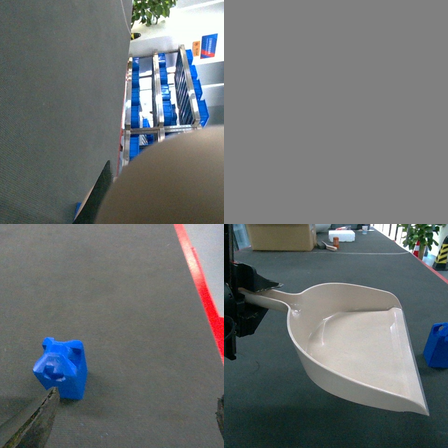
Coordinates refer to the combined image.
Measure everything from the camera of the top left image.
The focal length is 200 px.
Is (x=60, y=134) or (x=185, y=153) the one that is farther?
(x=60, y=134)

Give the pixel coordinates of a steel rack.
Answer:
[177, 93]

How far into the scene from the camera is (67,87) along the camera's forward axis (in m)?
0.401

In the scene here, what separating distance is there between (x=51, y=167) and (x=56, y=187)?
3.7 centimetres

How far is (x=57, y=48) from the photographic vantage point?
38.0cm

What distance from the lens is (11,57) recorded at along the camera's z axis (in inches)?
9.92

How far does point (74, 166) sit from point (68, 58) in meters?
0.223

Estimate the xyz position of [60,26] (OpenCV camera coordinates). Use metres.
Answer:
(-0.102, -0.171, 0.401)

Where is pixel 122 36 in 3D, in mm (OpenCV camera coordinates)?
(56, -389, 1033)

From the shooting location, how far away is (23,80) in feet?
0.889

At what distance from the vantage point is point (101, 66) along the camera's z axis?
25.45 inches

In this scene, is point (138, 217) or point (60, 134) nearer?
point (138, 217)

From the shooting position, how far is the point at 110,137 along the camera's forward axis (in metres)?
0.673

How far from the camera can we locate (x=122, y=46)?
101.0 centimetres

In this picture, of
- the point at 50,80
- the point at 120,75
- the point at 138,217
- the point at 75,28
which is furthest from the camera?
the point at 120,75

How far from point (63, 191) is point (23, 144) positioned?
0.134m

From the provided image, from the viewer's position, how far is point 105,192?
9.2 cm

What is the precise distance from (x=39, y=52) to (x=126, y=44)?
2.810 ft
